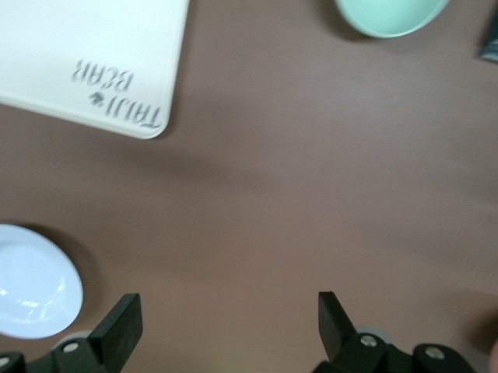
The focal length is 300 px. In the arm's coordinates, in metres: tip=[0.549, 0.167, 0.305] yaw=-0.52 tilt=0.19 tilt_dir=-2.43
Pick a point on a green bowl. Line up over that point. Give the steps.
Green bowl: pixel (379, 19)
Where the gripper would land: (254, 168)
Offset right in the picture ≈ 0.159 m
Offset up in the picture ≈ 0.198 m
Picture right, in the arm's axes = (cos(yaw), sin(yaw)) = (cos(-0.52), sin(-0.52)) = (0.868, -0.497)
Picture up, in the arm's axes = (-sin(yaw), cos(yaw)) = (0.497, 0.868)
Move = offset right · picture right + offset up · picture up = 0.159 · (0.868, -0.497) + 0.198 · (0.497, 0.868) = (0.236, 0.093) m
Target = tip + move = (0.549, 0.167) + (0.236, 0.093) = (0.785, 0.260) m
Length of the move = √(0.236² + 0.093²) = 0.254 m
Already lined up (within 0.02 m)? 0.254 ≥ 0.02, so no
